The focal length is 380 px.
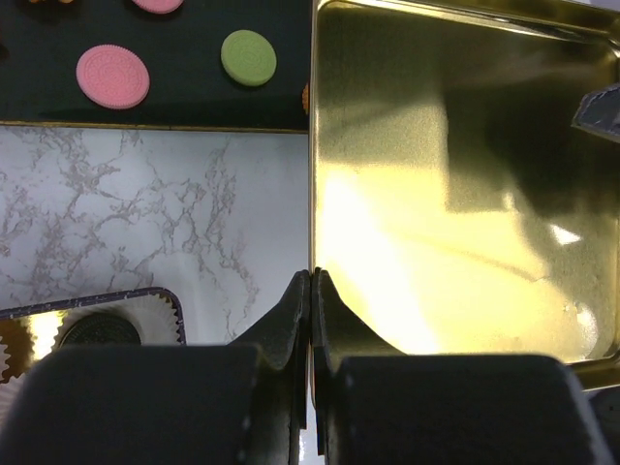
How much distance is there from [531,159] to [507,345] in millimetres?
89

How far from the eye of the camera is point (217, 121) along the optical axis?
29.3 centimetres

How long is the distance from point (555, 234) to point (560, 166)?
34mm

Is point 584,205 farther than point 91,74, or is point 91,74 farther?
point 91,74

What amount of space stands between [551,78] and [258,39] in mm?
218

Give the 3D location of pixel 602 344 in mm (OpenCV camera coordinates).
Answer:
(146, 56, 191)

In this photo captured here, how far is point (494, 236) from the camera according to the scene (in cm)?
17.4

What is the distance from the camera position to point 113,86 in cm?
25.8

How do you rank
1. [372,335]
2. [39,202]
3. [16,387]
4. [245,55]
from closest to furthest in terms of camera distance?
[372,335]
[16,387]
[39,202]
[245,55]

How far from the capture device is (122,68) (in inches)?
10.28

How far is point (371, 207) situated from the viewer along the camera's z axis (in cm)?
16.0

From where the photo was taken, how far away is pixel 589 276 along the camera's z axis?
0.188 metres

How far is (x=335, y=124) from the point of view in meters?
0.155

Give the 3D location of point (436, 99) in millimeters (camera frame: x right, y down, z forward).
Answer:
(54, -60, 168)

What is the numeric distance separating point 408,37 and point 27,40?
248 mm

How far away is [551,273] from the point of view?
0.182 m

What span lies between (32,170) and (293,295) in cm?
22.8

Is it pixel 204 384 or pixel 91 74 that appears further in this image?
pixel 91 74

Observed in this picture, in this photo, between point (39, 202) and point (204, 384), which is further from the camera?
point (39, 202)

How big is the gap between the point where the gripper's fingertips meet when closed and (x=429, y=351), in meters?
0.063

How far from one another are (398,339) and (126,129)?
0.234m

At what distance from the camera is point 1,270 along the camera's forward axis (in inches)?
9.11

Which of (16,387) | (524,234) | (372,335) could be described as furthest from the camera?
(16,387)

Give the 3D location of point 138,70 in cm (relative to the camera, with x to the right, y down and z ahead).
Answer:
(-12.5, -11.6, 26.5)

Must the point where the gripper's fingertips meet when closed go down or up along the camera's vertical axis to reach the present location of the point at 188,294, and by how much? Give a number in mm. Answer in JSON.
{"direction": "down", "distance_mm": 25}

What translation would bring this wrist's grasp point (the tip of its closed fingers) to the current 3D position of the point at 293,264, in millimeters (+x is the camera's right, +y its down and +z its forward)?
(-17, 6, 160)

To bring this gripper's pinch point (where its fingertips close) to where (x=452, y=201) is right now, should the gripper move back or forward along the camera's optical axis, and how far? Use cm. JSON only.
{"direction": "forward", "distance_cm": 2.0}
